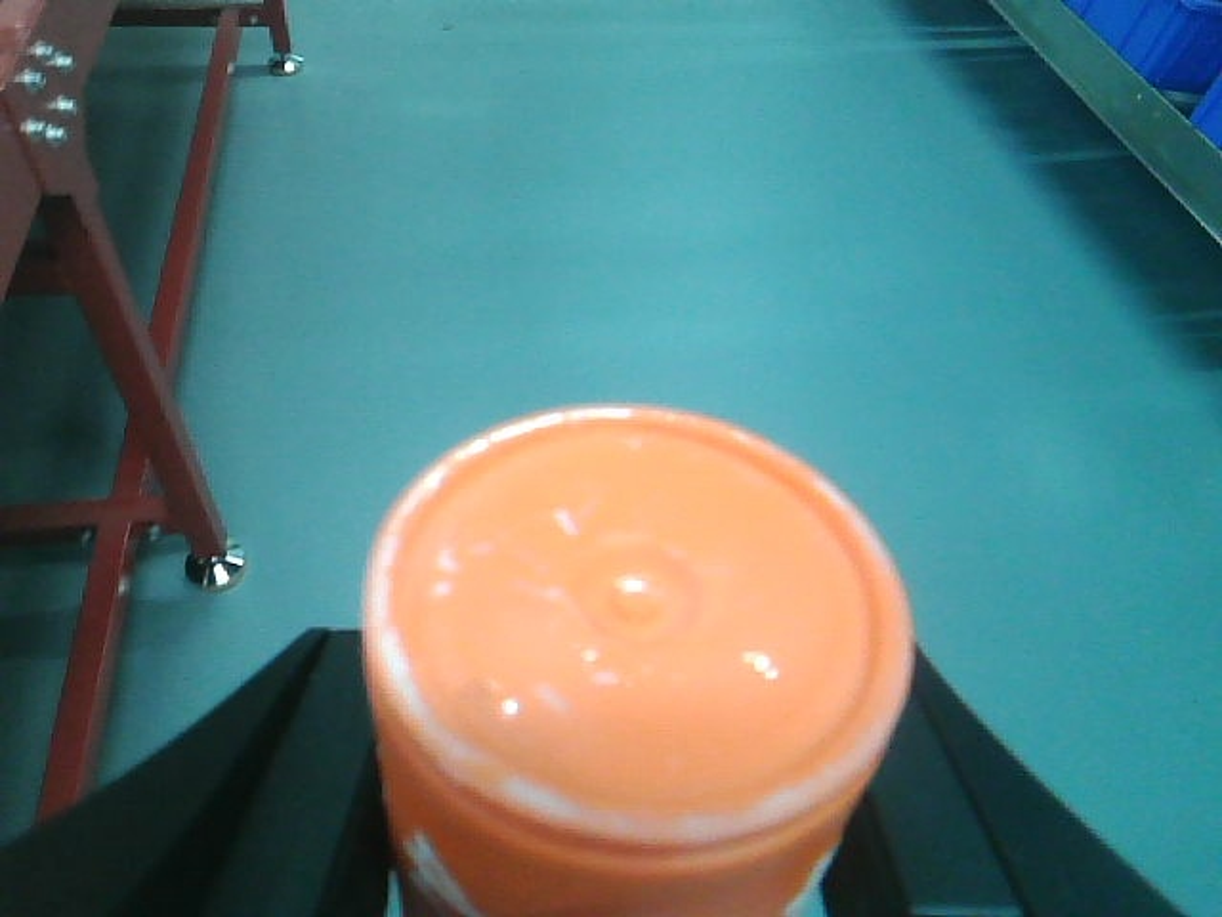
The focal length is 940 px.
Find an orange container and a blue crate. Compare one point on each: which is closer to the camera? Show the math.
Orange container: at (638, 629), depth: about 8.9 cm
Blue crate: at (1169, 39), depth: about 157.7 cm
Comparison: 8.9 < 157.7
Answer: orange container
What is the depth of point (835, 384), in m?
1.594
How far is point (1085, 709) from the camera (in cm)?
127.7
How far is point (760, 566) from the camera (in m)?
0.095
